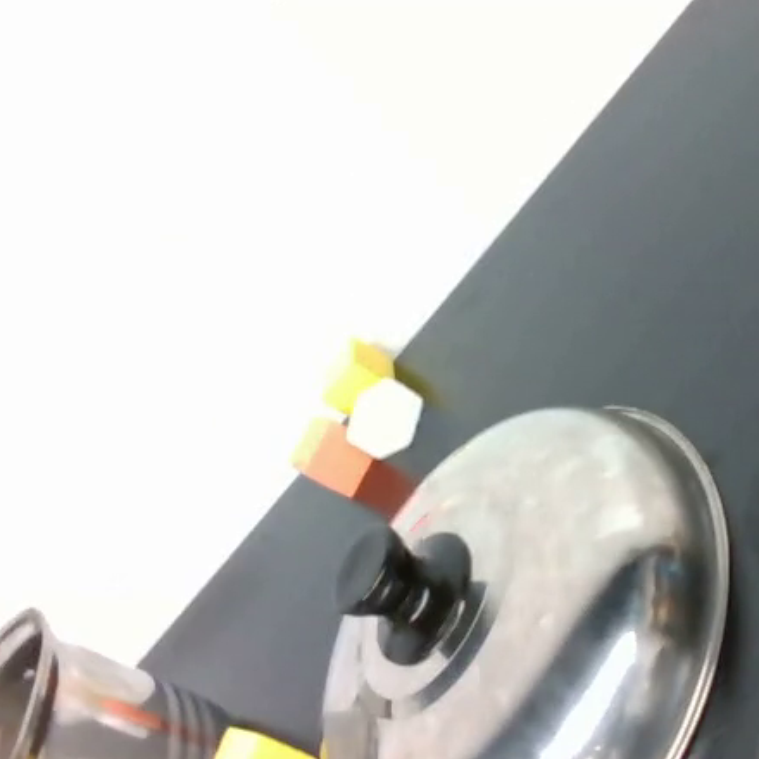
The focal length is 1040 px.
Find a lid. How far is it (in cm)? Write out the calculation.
Location: (526, 649)
Endpoints: (345, 612), (725, 616)
Size in the image = √((725 − 345)² + (616 − 612)²) = 380 px
Real size ≈ 14.0 cm
Distance = focal length × real size ÷ size in the image = 1040 × 14.0 ÷ 380 = 38.3 cm
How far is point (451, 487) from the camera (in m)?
0.457
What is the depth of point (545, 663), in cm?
35.4
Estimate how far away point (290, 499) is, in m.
0.728
